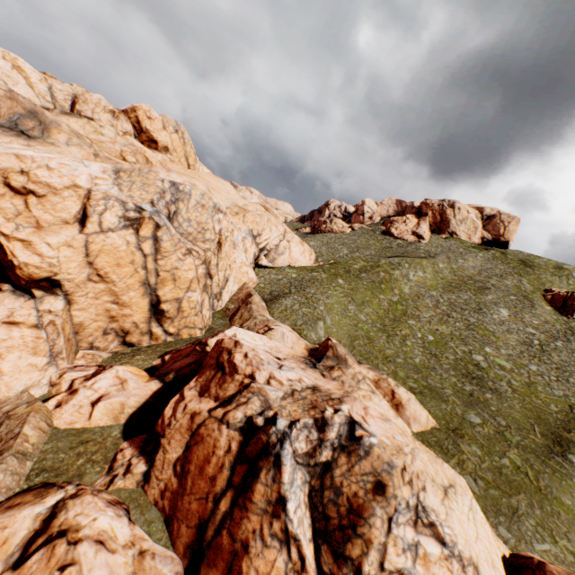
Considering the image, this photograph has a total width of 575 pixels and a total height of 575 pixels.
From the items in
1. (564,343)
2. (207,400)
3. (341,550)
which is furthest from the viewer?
(564,343)

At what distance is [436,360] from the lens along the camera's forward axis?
34000mm

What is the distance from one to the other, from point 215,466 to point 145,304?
52.9ft

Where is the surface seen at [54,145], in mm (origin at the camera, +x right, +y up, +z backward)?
(-21452, 13103, -26453)

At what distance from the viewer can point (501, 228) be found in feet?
259

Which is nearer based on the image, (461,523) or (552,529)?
(461,523)

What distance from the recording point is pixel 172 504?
13156 mm

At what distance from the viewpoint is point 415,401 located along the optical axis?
24312 millimetres

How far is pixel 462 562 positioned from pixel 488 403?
21157mm

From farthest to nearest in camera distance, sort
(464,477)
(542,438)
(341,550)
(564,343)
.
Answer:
(564,343), (542,438), (464,477), (341,550)

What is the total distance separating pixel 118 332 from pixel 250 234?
23.1m

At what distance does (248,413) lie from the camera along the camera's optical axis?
1405cm

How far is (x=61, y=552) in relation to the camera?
33.2ft

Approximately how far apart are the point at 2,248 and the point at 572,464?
42.4 metres

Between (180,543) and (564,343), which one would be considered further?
(564,343)

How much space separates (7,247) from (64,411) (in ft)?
36.2

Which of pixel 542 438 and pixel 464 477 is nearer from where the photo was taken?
pixel 464 477

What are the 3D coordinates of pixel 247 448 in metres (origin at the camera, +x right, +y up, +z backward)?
(-1.80, -7.24, -12.91)

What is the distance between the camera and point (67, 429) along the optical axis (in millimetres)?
16438

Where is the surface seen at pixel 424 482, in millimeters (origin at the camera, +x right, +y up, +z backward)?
(5626, -8023, -11805)

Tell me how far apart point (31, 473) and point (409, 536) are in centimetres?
1692

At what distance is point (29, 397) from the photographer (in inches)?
678

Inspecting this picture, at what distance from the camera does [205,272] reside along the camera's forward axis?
2867cm
